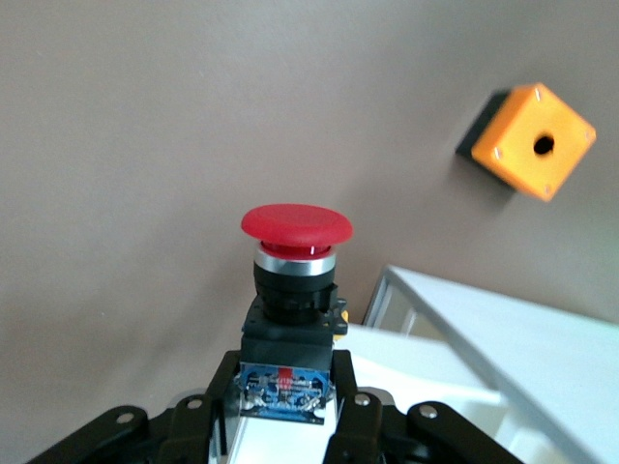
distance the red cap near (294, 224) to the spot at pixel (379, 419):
6.5 centimetres
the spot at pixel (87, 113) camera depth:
32.7 centimetres
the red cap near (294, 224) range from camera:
12.7 centimetres
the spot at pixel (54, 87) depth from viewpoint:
31.8 centimetres
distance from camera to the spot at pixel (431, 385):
20.4 centimetres
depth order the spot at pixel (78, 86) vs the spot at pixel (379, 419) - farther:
The spot at pixel (78, 86)
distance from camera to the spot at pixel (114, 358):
39.5 centimetres
